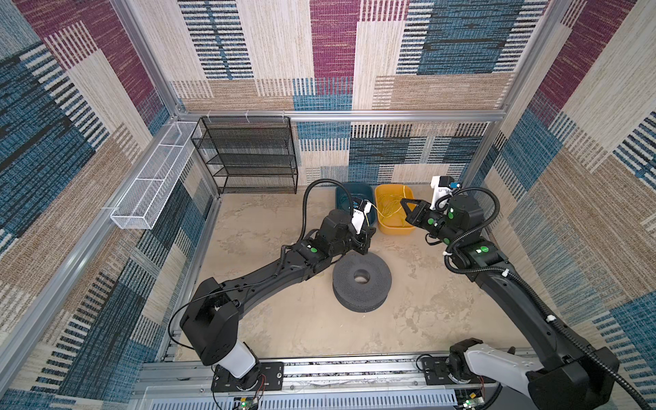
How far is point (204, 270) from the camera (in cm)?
96.4
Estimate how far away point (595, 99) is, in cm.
65.2
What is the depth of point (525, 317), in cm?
45.2
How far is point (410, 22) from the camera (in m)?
0.765
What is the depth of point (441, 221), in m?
0.628
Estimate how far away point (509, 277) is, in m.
0.490
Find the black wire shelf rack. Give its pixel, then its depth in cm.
(241, 154), 112.2 cm
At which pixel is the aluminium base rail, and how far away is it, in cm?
(373, 382), 73.3 cm
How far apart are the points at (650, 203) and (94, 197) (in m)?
1.237
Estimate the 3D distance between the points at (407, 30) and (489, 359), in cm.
90.6
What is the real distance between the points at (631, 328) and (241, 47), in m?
1.245
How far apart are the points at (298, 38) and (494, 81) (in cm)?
69.0
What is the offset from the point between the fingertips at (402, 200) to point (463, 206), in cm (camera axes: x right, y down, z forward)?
7.3, 2.4, -19.9
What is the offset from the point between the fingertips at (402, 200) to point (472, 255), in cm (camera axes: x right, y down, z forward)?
8.3, 12.3, -21.8
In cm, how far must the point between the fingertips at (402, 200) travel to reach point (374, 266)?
27.4
